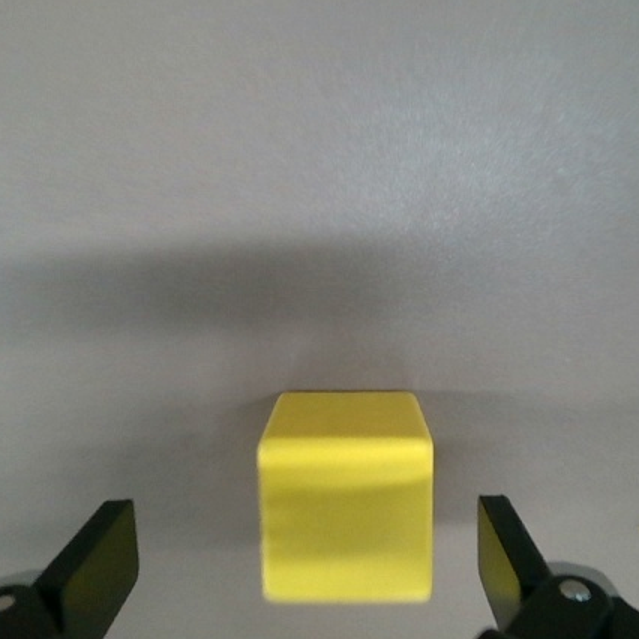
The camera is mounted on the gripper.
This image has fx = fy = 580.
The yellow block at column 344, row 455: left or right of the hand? Right
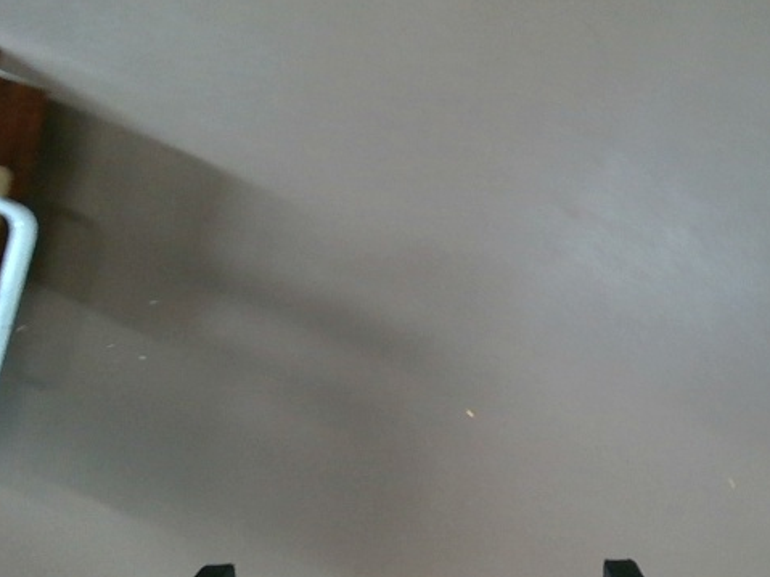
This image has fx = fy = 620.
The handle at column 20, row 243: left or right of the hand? Left
